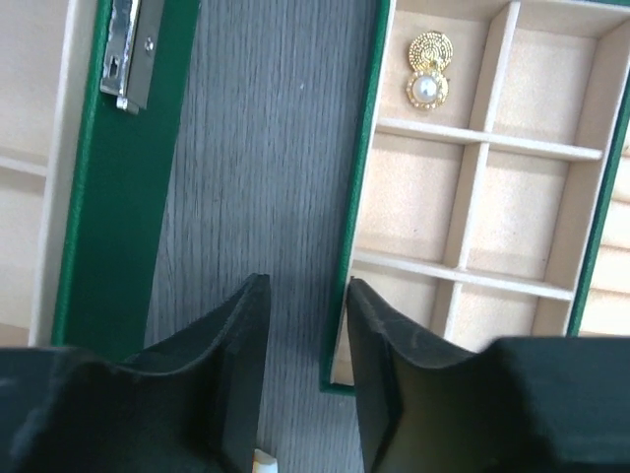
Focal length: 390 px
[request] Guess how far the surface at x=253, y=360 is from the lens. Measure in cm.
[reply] ~10.8 cm
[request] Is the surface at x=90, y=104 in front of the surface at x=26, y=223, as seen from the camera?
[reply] Yes
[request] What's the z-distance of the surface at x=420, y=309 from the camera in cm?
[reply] ~15.6 cm
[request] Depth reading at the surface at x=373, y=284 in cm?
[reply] ~15.5 cm
